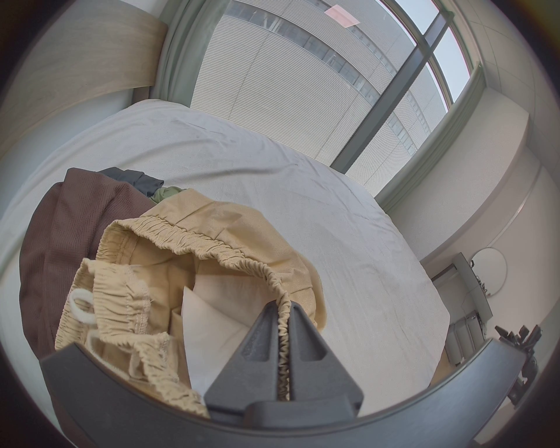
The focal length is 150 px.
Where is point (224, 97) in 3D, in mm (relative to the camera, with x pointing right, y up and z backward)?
(-360, 831, -772)

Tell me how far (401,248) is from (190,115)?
55.65 inches

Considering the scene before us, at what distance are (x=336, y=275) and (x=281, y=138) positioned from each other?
1104mm

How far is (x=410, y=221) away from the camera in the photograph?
150.5 cm

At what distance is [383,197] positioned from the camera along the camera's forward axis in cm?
153.7

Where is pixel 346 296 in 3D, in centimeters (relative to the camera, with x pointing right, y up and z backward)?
(15.3, -16.5, -30.9)

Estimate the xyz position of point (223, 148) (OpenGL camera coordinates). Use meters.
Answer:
(-0.198, 0.269, -0.487)

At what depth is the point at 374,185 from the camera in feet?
5.062

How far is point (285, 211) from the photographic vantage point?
1.343 feet

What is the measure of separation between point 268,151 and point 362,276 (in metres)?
0.660

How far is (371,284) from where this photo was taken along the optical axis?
380 millimetres

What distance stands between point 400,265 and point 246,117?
1274 mm

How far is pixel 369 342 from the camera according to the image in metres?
0.245

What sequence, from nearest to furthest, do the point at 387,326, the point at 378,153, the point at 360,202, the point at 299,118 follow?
the point at 387,326, the point at 360,202, the point at 299,118, the point at 378,153

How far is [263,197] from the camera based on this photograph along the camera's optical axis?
15.81 inches

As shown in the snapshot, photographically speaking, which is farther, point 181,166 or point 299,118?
point 299,118

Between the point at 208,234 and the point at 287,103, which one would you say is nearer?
the point at 208,234

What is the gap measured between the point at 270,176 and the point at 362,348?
540 millimetres

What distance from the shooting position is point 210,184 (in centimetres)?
33.1

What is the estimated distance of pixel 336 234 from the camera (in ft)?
1.514

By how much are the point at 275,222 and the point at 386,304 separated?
1.327 feet

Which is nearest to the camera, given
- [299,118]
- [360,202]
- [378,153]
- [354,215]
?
[354,215]

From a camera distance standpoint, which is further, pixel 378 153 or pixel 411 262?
pixel 378 153
